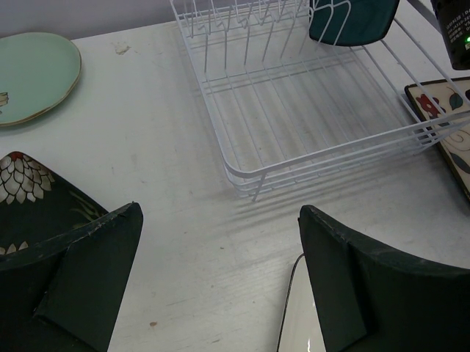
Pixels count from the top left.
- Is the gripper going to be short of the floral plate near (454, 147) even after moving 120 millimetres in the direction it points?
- yep
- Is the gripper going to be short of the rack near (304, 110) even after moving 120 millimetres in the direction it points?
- yep
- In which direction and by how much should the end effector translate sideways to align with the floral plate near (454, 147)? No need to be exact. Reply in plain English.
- Maybe 306 millimetres to the right.
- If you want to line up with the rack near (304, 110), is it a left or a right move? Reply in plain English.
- Right, as far as I can tell.
